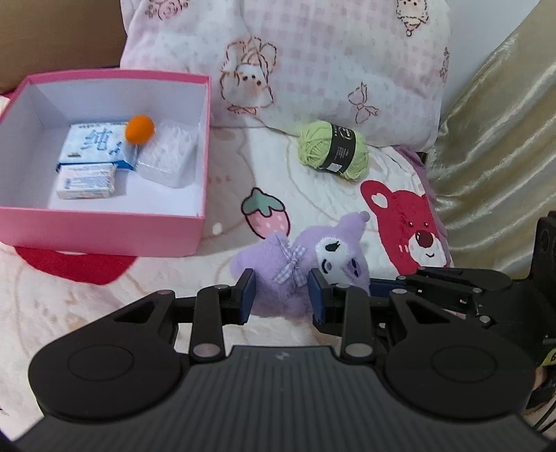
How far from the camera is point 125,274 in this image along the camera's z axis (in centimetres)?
25.2

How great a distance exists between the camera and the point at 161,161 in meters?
0.306

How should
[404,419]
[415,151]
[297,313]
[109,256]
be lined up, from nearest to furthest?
[404,419] → [297,313] → [109,256] → [415,151]

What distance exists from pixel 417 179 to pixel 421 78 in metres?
0.217

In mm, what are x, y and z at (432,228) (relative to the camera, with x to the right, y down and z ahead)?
(305, 28, 456)

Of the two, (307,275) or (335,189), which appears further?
(335,189)

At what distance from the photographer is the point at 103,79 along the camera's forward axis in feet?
0.800

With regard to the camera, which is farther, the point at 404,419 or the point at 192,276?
the point at 192,276

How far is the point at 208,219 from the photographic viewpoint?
323mm

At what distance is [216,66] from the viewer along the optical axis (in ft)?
1.066

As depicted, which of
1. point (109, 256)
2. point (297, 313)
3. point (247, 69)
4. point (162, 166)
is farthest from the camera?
point (247, 69)

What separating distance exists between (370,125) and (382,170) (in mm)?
92

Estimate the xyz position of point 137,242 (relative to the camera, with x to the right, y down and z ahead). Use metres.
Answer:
(-0.142, 0.028, 0.229)

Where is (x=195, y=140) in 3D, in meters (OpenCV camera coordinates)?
(-0.120, -0.104, 0.344)

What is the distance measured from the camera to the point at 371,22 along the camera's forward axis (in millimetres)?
337

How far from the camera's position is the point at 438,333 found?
0.193 ft

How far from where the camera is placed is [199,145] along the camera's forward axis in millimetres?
312

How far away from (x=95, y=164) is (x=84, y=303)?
0.173m

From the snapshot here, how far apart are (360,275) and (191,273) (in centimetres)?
19.7

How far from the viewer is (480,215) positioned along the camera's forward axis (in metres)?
0.595

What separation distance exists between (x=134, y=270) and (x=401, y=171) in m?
0.517

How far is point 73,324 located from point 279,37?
1.544ft

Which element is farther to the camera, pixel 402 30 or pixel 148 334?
pixel 402 30
